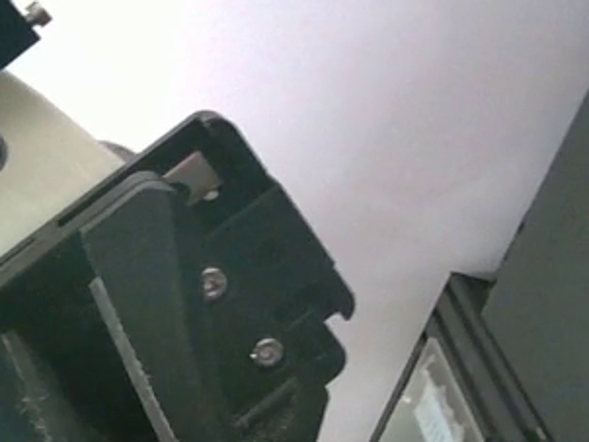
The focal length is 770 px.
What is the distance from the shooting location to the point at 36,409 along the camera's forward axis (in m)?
0.135

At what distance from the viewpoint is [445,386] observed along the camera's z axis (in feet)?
2.217

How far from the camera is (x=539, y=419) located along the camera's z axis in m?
0.535

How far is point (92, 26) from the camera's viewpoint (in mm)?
603

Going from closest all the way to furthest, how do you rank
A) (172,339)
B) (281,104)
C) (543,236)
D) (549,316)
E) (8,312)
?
(172,339) → (8,312) → (549,316) → (543,236) → (281,104)

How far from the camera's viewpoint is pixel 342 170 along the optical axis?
678 millimetres

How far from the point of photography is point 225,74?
2.071 feet

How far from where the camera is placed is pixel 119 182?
0.174 metres

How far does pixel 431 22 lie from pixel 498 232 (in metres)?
0.212

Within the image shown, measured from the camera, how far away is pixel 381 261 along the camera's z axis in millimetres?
724

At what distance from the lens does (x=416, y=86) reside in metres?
0.651

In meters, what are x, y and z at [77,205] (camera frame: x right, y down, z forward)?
(-0.048, -0.003, 0.172)

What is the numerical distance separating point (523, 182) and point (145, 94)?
34.5 cm

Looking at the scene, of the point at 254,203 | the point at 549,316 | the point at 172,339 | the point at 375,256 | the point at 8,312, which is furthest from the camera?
the point at 375,256

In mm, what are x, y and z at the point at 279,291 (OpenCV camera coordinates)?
(-3, 18, 189)

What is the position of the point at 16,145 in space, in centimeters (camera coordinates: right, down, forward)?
(-5.9, -1.6, 16.8)

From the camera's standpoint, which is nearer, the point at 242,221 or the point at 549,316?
the point at 242,221

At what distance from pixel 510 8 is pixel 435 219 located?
19.5 cm

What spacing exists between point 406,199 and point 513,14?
0.182 meters

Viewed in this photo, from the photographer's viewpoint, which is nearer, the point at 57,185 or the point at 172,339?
the point at 172,339

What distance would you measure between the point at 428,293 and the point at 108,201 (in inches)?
24.19

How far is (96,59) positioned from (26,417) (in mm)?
516

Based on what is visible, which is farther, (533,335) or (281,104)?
(281,104)
